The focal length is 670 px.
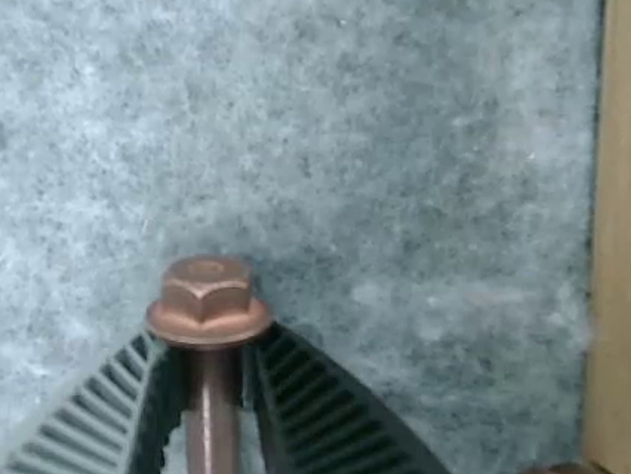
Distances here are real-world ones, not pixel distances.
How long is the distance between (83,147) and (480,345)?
8.8cm

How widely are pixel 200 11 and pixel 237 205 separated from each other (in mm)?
38

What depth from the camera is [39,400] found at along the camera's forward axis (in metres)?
0.12

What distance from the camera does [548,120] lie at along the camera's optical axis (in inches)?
5.54

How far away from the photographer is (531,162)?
140 mm

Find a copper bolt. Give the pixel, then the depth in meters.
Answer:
(214, 302), 0.109 meters

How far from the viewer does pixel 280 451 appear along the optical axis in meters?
0.09

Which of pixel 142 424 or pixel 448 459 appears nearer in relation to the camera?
pixel 142 424

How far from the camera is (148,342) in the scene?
111mm

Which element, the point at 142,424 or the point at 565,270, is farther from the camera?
the point at 565,270

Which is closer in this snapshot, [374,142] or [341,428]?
[341,428]

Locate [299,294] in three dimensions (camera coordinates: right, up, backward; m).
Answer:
(-0.003, -0.011, -0.133)

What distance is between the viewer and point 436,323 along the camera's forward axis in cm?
13.7

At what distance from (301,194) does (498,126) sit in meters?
0.04

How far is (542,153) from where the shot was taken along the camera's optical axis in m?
0.14

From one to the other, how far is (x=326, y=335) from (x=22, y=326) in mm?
59

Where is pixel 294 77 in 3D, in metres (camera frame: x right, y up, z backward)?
(-0.004, 0.031, -0.133)

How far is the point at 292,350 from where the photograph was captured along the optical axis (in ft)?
0.37
